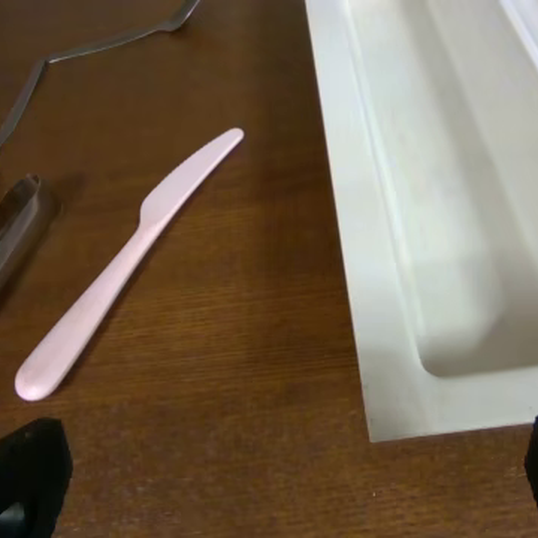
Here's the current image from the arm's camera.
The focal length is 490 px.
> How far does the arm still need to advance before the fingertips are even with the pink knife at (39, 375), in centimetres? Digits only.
10.1
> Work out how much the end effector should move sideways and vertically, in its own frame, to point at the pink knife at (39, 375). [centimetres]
11.6 left, 6.4 down
